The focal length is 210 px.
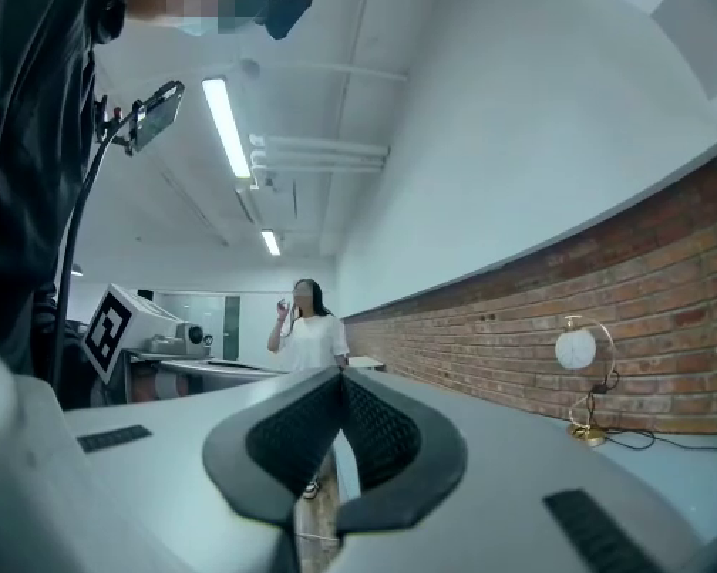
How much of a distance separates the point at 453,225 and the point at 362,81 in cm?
155.1

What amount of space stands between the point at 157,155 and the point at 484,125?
3.560m

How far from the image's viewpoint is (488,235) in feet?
2.862

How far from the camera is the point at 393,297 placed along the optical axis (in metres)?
2.012

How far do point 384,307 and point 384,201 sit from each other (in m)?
1.269

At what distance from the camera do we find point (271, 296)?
4.891 meters

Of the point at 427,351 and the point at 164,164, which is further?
the point at 164,164

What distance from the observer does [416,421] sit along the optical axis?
0.219 ft

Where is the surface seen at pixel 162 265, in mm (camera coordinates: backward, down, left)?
(-4078, -408, 4790)

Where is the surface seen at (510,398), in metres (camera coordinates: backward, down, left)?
(-0.885, 0.559, -0.735)

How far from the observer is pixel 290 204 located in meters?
3.099

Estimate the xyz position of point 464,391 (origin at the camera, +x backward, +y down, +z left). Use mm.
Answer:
(-1222, 663, -659)

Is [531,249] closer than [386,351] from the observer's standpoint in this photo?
Yes

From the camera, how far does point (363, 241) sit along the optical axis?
2990 millimetres

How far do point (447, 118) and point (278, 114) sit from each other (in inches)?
66.83

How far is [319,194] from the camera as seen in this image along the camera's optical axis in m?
3.058

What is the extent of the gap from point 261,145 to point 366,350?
10.608 feet

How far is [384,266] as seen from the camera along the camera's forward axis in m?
2.216

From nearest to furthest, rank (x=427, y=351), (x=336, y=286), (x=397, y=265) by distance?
(x=427, y=351)
(x=397, y=265)
(x=336, y=286)

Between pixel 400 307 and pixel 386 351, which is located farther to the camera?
pixel 386 351

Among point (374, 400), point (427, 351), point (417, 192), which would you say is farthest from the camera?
point (427, 351)

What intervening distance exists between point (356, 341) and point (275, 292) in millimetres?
2264

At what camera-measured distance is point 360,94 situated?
1.526 m
